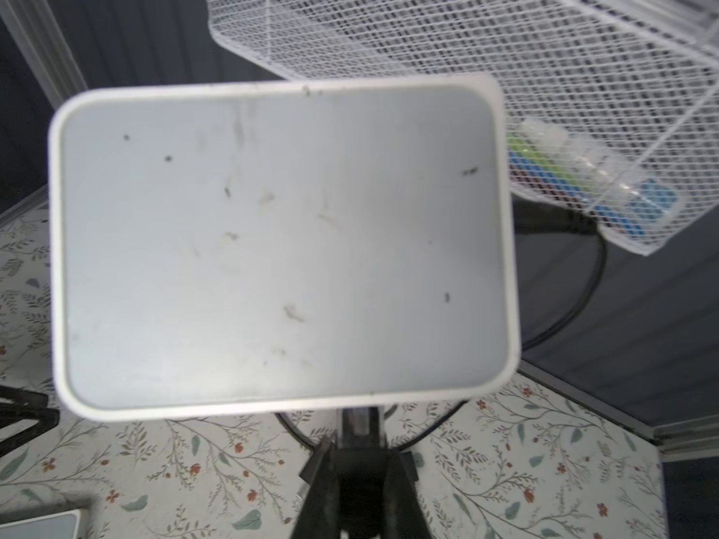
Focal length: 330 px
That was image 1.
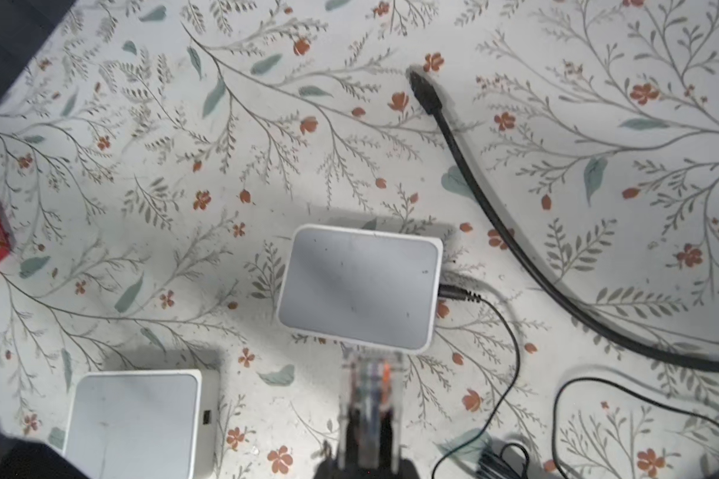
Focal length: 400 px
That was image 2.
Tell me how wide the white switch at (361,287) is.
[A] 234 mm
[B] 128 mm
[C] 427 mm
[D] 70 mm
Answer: [D]
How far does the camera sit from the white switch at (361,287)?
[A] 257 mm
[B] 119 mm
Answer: [A]
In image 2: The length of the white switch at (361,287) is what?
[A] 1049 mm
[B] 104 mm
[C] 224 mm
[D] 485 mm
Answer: [B]
